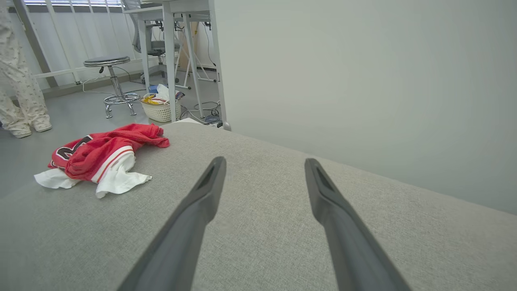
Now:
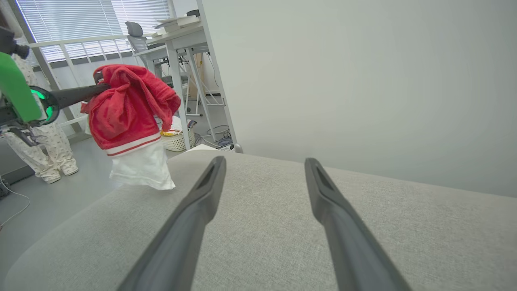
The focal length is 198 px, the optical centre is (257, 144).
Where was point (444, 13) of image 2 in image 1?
[449, 24]
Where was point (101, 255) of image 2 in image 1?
[82, 214]
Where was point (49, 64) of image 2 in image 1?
[26, 6]
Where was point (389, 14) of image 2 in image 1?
[398, 15]
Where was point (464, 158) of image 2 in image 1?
[438, 164]
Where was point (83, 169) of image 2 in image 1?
[57, 127]
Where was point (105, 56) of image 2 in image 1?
[91, 8]
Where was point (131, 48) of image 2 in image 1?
[121, 4]
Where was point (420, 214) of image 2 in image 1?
[395, 207]
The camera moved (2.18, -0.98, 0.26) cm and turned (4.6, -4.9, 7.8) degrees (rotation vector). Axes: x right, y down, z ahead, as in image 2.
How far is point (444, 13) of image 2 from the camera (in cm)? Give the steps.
Same point in image 1: (449, 24)
Lens distortion: too large to triangulate
Depth ~ 35.4 cm
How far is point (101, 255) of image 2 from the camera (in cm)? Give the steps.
Same point in image 1: (82, 214)
Lens distortion: too large to triangulate
Depth ~ 31.4 cm
